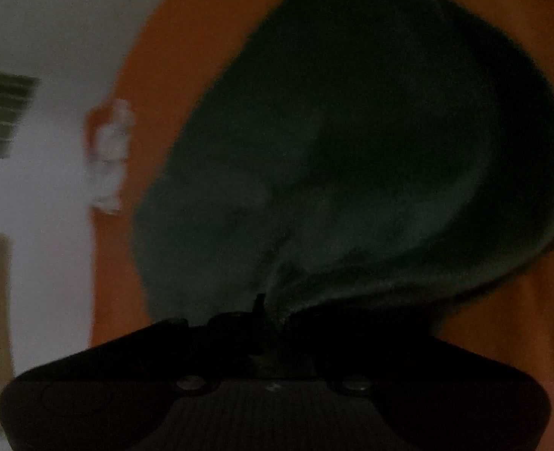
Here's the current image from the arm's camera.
- Is the distance from the camera to the point at (157,34) greater than the distance to the point at (74,120)?
1. Yes
2. No
- 2. No
- closest to cam between the point at (58,183) and the point at (177,118)?
1. the point at (177,118)
2. the point at (58,183)
- 1. the point at (177,118)
- Would the point at (130,315) be more than 23 cm from the camera in this shot?
1. Yes
2. No
- 1. Yes
- Is the point at (132,162) set back farther from the camera than the point at (96,34)?
1. No
2. Yes
- 1. No
- Not the pixel distance, the real one: how far is the point at (177,118) from the point at (74,120)?
1. 66.1 cm
2. 146.5 cm
3. 98.4 cm
- 3. 98.4 cm
- How far are the point at (132,162) and the point at (157,34) from each other?
1. 41.5 cm
2. 86.6 cm
3. 377.2 cm
4. 180.7 cm
- 1. 41.5 cm
